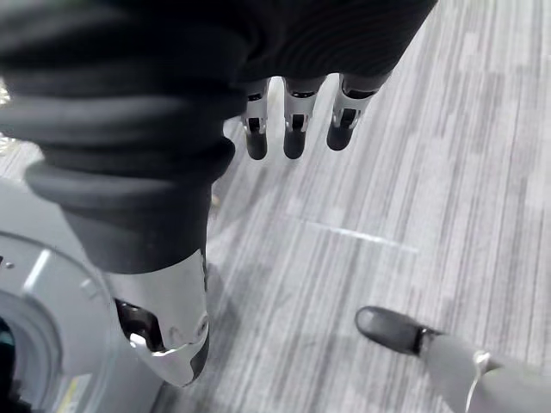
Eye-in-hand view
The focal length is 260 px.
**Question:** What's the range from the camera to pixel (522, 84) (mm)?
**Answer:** Roughly 648 millimeters

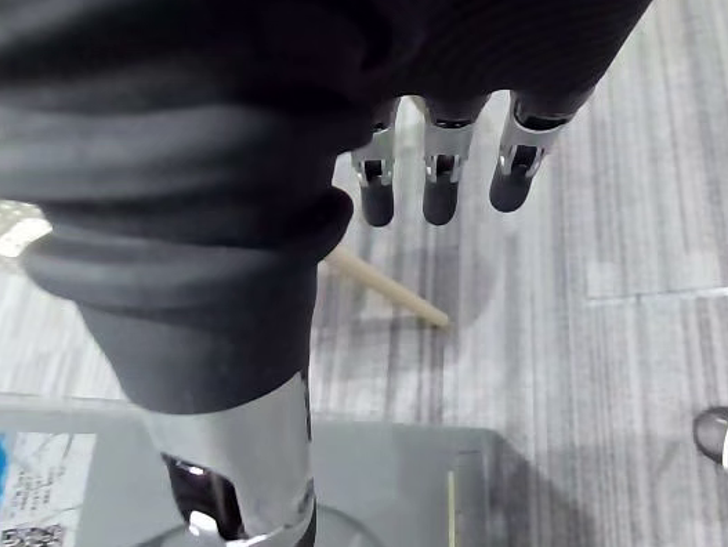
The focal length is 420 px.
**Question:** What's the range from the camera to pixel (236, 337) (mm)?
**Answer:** Roughly 57 millimeters

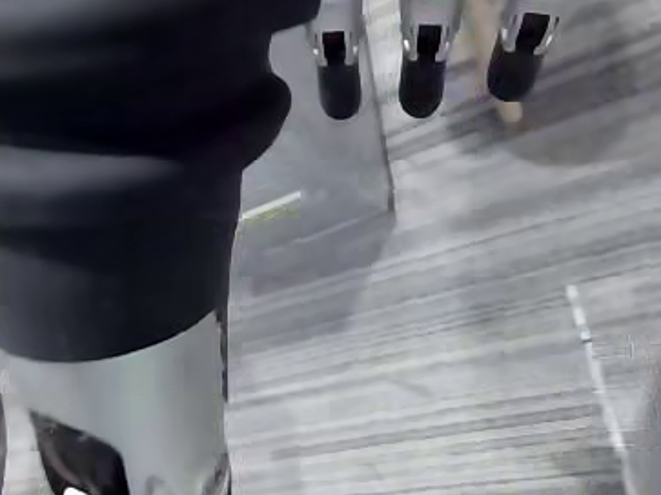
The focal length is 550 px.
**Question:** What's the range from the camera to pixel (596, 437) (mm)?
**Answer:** Roughly 556 millimeters

